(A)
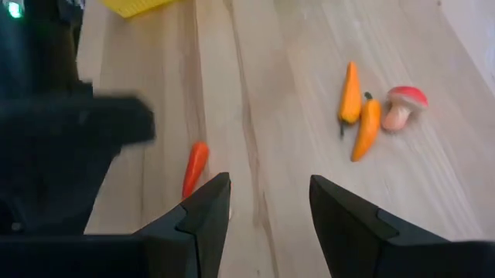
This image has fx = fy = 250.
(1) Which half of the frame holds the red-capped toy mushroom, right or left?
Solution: Right
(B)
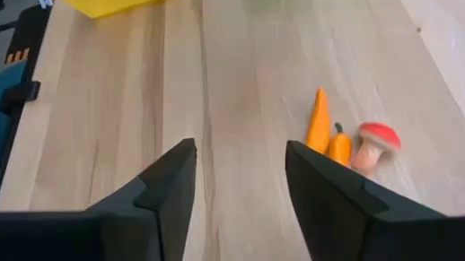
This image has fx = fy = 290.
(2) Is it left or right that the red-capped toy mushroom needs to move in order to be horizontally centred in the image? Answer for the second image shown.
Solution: Left
